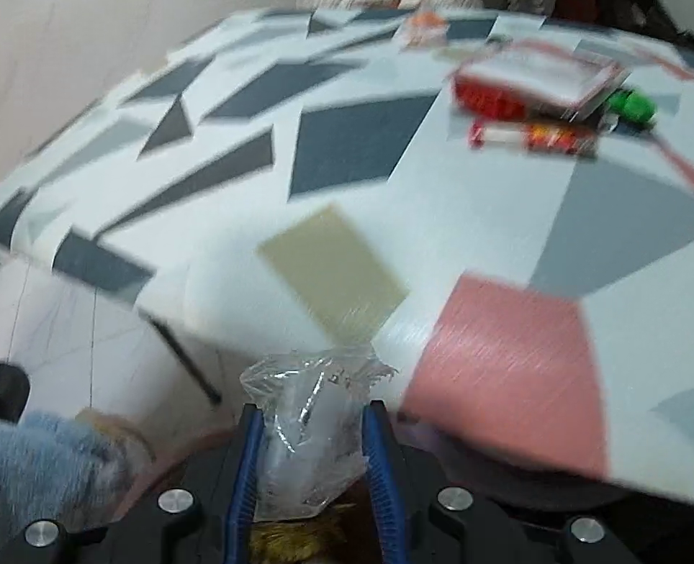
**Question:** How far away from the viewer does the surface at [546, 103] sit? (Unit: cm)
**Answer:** 24.8

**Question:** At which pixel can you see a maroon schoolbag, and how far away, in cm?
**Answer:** Not in this picture

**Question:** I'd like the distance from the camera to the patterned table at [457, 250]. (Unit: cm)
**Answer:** 20.9

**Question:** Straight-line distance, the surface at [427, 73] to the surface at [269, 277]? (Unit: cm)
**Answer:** 26.5

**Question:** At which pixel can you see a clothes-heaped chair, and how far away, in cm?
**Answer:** Not in view

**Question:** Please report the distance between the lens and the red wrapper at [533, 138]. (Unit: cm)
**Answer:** 25.2

